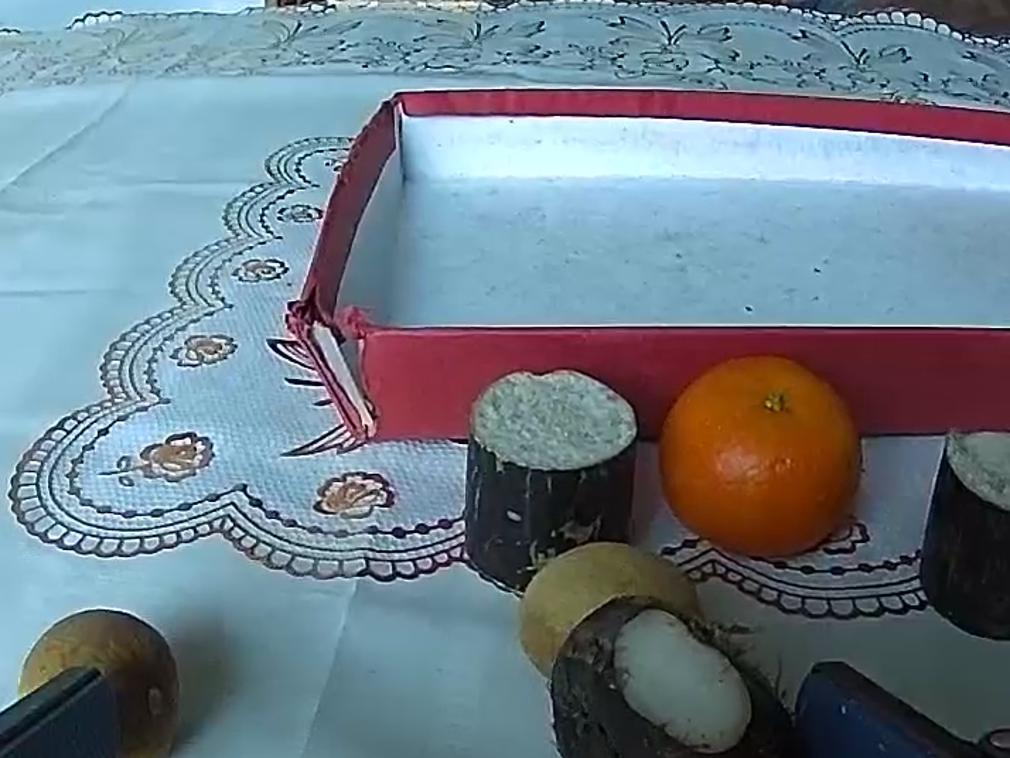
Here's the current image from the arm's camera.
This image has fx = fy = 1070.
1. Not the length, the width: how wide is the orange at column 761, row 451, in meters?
Roughly 0.041 m
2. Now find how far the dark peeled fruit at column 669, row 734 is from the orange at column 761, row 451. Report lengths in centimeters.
Roughly 8.1 cm
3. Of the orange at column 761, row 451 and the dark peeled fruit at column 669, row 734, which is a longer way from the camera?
The orange
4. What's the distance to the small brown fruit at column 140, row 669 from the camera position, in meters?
Roughly 0.165 m
